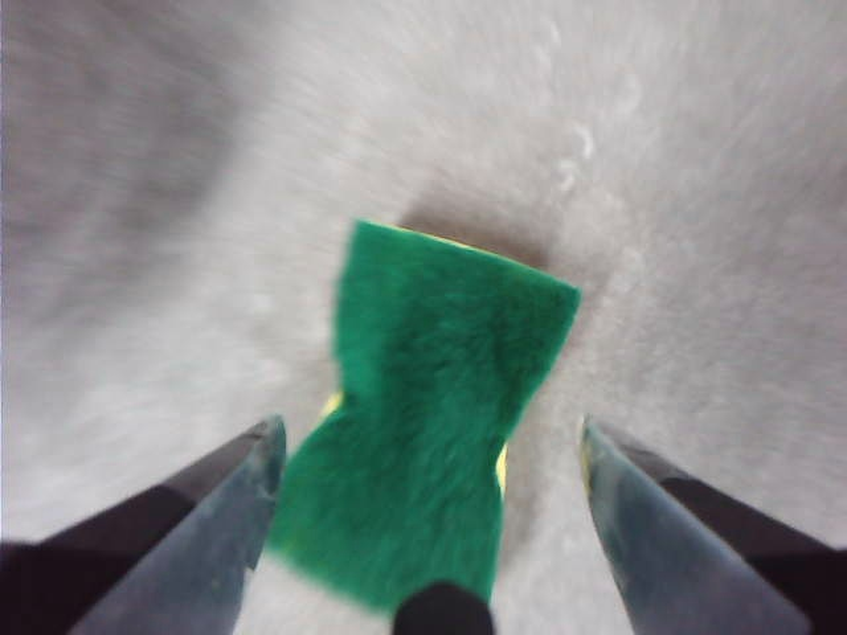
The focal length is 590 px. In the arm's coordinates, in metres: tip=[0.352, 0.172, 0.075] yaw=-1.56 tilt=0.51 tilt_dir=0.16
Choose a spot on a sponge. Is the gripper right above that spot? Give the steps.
Sponge: pixel (451, 331)
Where the gripper would land: (442, 424)
Error right in the picture ~ 0.002 m
Error up in the picture ~ 0.026 m
Picture right, in the arm's axes = (cos(yaw), sin(yaw)) = (cos(-1.56), sin(-1.56)) = (0.011, -1.000)
Picture up, in the arm's axes = (-sin(yaw), cos(yaw)) = (1.000, 0.011)
Move = error right * picture right + error up * picture up = 0.002 * (0.011, -1.000) + 0.026 * (1.000, 0.011) = (0.026, -0.002) m
Goal = tip + move = (0.352, 0.172) + (0.026, -0.002) = (0.378, 0.170) m
Distance to move = sqrt(0.026**2 + (-0.002)**2) = 0.026 m
Lined up (within 0.02 m)? 0.026 >= 0.02, so no
